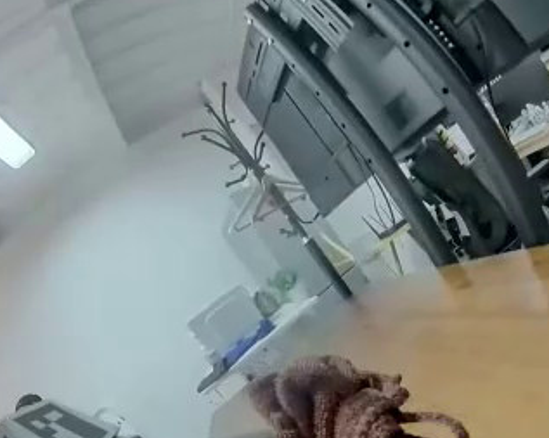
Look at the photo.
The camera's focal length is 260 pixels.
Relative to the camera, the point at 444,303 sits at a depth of 0.32 m.
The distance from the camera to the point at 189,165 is 2.54 m.
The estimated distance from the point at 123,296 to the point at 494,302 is 2.41 m.
